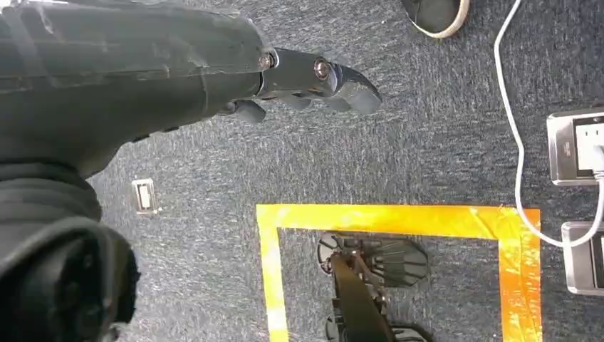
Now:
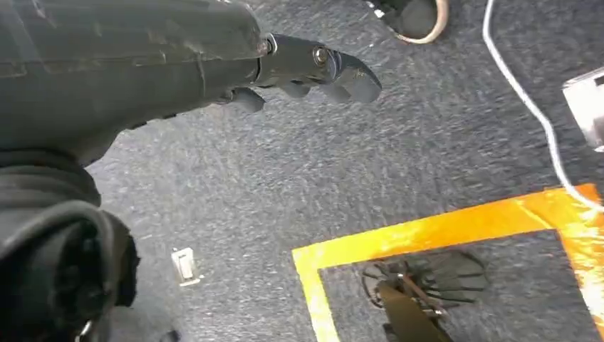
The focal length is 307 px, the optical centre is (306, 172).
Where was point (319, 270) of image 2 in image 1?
[279, 228]
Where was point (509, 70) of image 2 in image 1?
[505, 89]
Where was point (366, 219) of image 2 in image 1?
[334, 193]
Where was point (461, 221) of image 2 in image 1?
[420, 216]
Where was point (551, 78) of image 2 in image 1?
[540, 106]
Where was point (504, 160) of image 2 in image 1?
[474, 171]
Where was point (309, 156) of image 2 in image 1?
[292, 119]
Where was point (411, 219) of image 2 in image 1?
[376, 202]
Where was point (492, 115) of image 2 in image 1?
[477, 126]
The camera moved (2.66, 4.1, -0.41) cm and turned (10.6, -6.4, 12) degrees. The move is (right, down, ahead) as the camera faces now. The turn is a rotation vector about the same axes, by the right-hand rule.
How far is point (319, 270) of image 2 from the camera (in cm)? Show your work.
Same point in image 1: (279, 228)
Lens distortion: small
With the camera's turn undone = (279, 228) rotated by (-10.6, 6.4, -12) degrees = (332, 290)
Disparity in y = 290 − 270 = 20 px
Pixels from centre = 290 − 172 = 118 px
Depth = (focal length × move down − pixels from centre × move ahead) / disparity = (307 × 4.1 − 118 × (-0.41)) / 20 = (1258.7 − (-48.38)) / 20 = 1307.08 / 20 = 65.4 cm
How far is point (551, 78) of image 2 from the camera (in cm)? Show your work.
Same point in image 1: (540, 106)
Lens distortion: small
With the camera's turn undone = (540, 106) rotated by (-10.6, 6.4, -12) degrees = (574, 107)
Disparity in y = 107 − 78 = 29 px
Pixels from centre = 107 − 172 = -65 px
Depth = (focal length × move down − pixels from centre × move ahead) / disparity = (307 × 4.1 − (-65) × (-0.41)) / 29 = (1258.7 − 26.65) / 29 = 1232.05 / 29 = 42.5 cm
